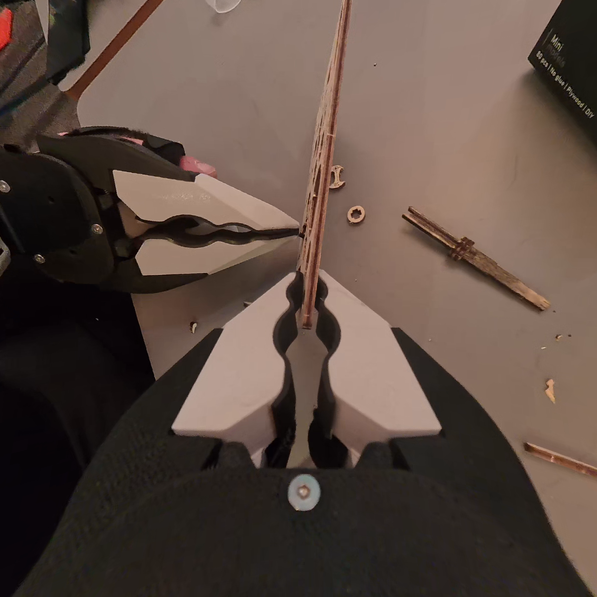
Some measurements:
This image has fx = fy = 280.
Guess how far the table near (x=441, y=115) is from the lens. In centimetres, please. Number only. 18.2
What's the z-distance of the spot at (x=267, y=55) from the camera? In centimetres, please. Number only. 25.1
distance from camera to the spot at (x=506, y=329)? In centimetres, please. Number only. 15.0
Is the spot at (x=422, y=439) out past 3 cm from the camera? yes
I need the actual distance from the table near (x=441, y=115) to the spot at (x=172, y=312), not the on-screen one. In centimetres, please. Number only. 25.7
Is the spot at (x=172, y=312) more remote from the camera than the spot at (x=157, y=572)? yes
Estimate how far the spot at (x=267, y=55) lies from the spot at (x=422, y=439) in the physical scene. In centimetres, please. Number only. 31.8
